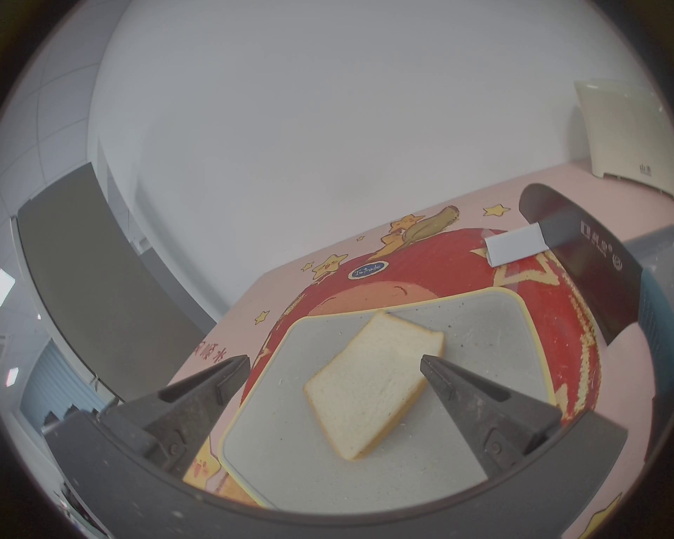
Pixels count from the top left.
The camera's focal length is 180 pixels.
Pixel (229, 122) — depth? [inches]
13.5 inches
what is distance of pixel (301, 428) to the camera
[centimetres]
11.4 centimetres
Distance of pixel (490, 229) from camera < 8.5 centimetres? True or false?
false
